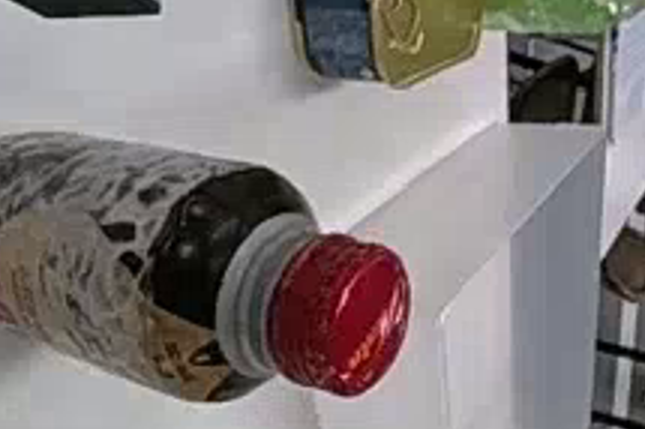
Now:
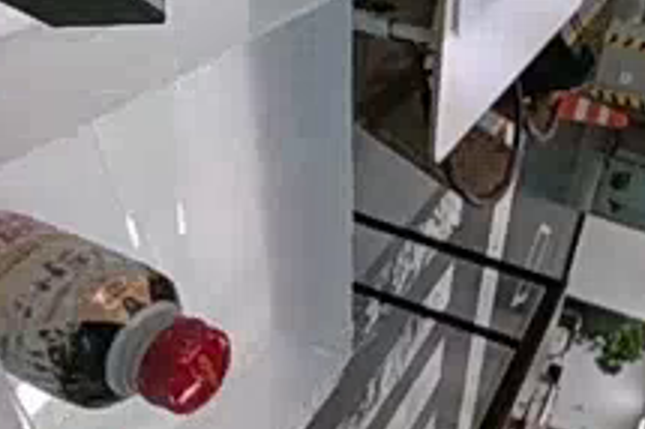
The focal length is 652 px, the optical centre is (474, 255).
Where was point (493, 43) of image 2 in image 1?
[640, 147]
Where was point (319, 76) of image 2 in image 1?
[574, 199]
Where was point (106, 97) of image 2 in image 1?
[498, 234]
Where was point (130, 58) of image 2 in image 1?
[491, 203]
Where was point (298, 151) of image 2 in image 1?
[549, 262]
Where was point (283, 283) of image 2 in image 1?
[526, 378]
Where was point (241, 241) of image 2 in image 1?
[499, 342]
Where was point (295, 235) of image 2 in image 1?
[541, 334]
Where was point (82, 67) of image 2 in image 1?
[463, 213]
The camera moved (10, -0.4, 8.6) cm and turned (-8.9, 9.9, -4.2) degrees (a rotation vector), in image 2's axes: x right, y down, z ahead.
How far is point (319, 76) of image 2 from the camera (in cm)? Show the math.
Match in image 1: (574, 199)
Lens distortion: small
Corrected for the turn = (574, 199) rotated by (8.9, -9.9, 4.2) degrees = (469, 99)
Shift in x = 469 - 319 = 150 px
Pixels from centre = 469 - 474 = -5 px
Depth = (focal length × move right - pixels from centre × move ahead) / shift = (652 × 10 - (-5) × 8.6) / 150 = (6520 - (-43)) / 150 = 6563 / 150 = 43.8 cm
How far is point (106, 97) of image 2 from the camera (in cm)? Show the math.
Match in image 1: (498, 234)
Lens distortion: small
Corrected for the turn = (498, 234) rotated by (8.9, -9.9, 4.2) degrees = (389, 128)
Shift in x = 389 - 106 = 283 px
Pixels from centre = 389 - 474 = -85 px
Depth = (focal length × move right - pixels from centre × move ahead) / shift = (652 × 10 - (-85) × 8.6) / 283 = (6520 - (-731)) / 283 = 7251 / 283 = 25.6 cm
